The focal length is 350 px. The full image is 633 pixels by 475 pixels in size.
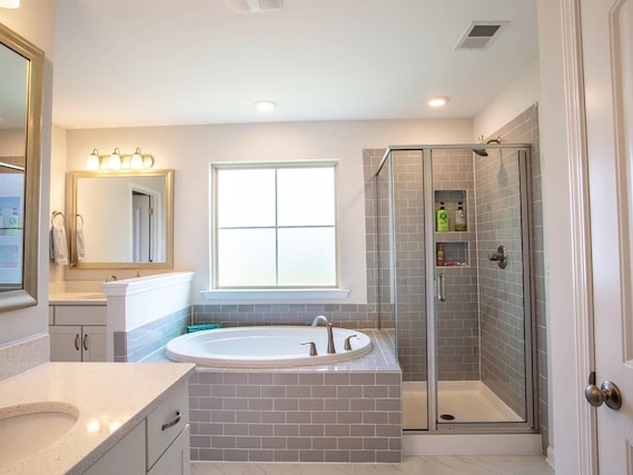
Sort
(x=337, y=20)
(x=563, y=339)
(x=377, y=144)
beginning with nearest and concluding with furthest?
(x=563, y=339)
(x=337, y=20)
(x=377, y=144)

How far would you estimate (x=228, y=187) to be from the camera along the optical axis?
351cm

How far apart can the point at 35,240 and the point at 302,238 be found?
2307 mm

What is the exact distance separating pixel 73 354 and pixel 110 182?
1.62 metres

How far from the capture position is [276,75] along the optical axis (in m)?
2.42

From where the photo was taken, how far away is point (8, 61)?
1.24m

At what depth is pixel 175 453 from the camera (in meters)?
1.14

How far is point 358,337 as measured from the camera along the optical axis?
2905 mm

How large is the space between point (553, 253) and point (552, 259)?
22 mm

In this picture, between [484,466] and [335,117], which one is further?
[335,117]

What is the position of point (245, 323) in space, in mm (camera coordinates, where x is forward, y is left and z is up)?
(3313, 667, -806)

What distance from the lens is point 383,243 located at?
125 inches

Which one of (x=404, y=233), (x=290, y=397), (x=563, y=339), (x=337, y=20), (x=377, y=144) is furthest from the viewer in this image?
(x=377, y=144)

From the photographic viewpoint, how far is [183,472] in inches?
47.6

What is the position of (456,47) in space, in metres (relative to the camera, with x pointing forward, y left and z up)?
(2.06, -0.84, 1.14)

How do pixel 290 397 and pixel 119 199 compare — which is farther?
pixel 119 199

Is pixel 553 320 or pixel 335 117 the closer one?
pixel 553 320

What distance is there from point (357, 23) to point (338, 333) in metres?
2.36

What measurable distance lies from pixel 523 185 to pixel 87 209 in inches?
151

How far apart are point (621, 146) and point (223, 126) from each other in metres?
3.17

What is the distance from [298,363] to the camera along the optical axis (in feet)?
7.49

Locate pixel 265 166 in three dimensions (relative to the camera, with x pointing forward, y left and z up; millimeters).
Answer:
(3478, 503, 706)

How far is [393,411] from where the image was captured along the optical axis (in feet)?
7.07
